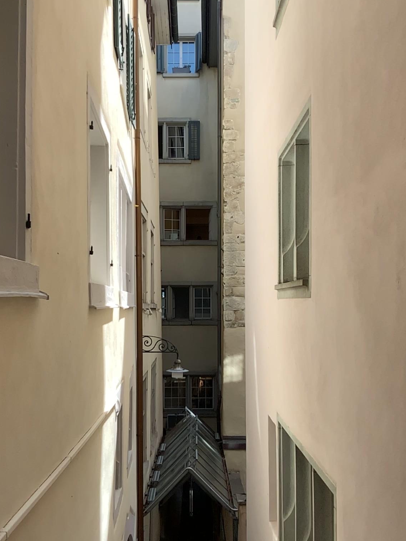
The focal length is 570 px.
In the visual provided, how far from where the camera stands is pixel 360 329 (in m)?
2.93

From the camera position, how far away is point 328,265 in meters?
3.64

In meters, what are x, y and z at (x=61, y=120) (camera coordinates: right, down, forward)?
(-0.77, -0.81, 3.11)

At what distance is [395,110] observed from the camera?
2444 millimetres

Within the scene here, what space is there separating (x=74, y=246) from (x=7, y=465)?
4.72 ft

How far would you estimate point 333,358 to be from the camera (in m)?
3.46

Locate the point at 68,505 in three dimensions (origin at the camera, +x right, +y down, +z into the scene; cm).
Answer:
(-82, 144, 343)

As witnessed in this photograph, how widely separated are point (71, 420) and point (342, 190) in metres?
2.08

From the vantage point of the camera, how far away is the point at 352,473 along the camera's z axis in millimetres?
3030

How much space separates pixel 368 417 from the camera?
2773 millimetres

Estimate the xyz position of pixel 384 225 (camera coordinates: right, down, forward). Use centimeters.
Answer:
(82, -20, 258)

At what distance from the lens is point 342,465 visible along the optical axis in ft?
10.6

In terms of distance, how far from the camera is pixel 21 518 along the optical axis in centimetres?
235

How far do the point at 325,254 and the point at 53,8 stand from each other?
213cm

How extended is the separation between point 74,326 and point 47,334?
1.74 ft

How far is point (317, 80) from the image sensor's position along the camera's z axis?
3.86 metres

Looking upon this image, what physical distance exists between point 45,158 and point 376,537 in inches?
95.6
